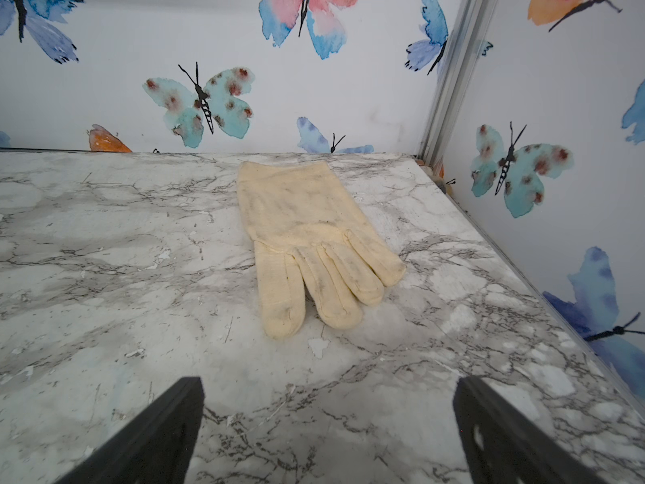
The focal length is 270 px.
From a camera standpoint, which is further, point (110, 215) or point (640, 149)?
point (110, 215)

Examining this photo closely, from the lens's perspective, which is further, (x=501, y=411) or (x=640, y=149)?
(x=640, y=149)

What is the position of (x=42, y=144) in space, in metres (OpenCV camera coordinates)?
(-0.413, -0.134, 0.398)

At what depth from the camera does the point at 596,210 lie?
0.263 m

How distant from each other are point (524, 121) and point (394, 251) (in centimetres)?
23.2

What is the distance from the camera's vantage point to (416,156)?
48.6cm

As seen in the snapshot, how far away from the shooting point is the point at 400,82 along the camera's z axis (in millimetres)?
422

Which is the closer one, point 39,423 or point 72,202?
point 39,423

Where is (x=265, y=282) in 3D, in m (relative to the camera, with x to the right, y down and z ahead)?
(-0.047, 0.031, 0.225)

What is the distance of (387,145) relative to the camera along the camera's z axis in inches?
18.43

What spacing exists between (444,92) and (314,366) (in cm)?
43.4

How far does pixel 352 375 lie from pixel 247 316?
3.50 inches

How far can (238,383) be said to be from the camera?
17.7cm

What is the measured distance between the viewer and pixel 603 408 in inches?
7.28

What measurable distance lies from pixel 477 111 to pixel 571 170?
0.535ft

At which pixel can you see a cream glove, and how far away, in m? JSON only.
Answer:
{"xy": [310, 243], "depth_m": 0.263}

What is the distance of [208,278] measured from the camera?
0.236m

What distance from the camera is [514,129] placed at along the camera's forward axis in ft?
1.132
